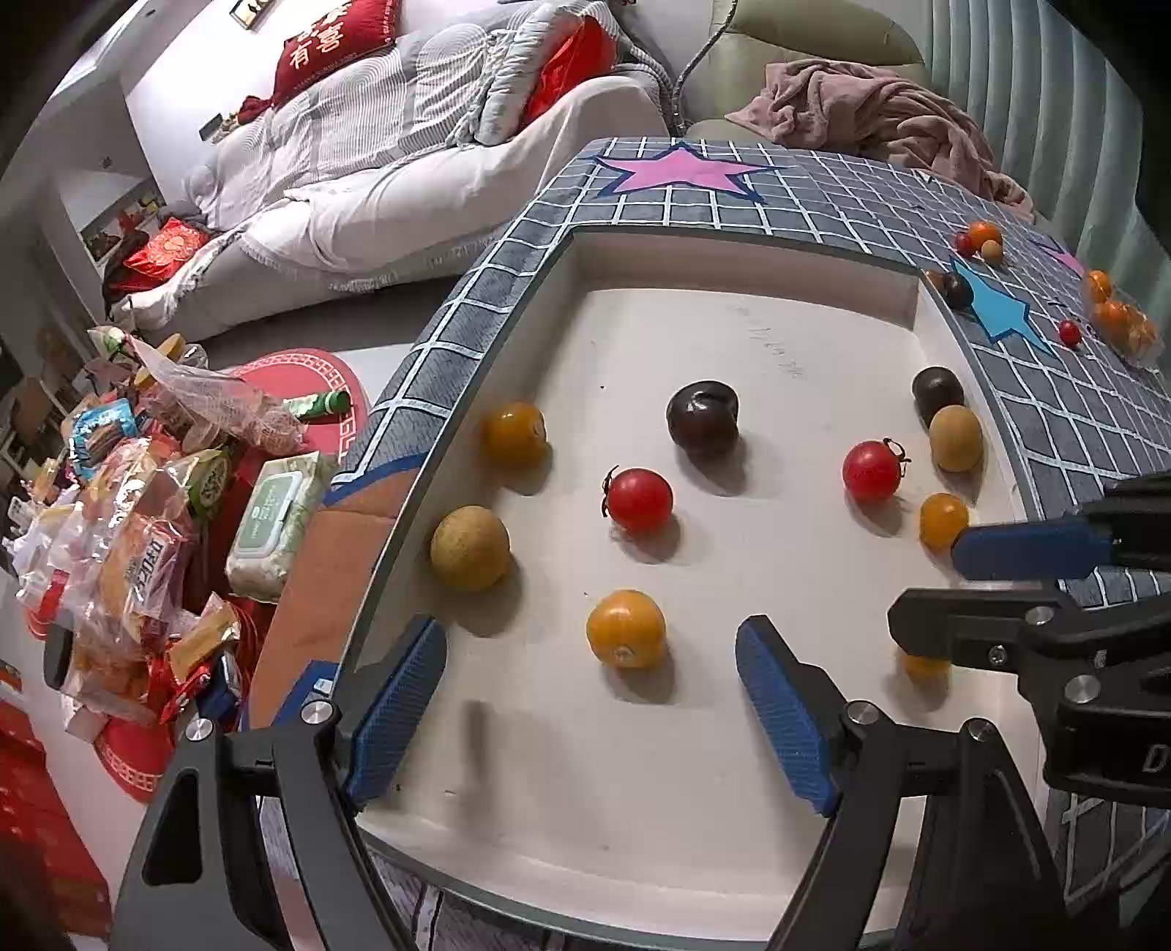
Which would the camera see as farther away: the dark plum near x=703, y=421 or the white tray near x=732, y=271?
The white tray.
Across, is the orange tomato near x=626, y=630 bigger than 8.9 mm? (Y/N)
Y.
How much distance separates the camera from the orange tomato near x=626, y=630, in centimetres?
11.3 cm.
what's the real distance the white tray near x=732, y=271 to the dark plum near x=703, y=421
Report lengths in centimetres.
13.1 cm.
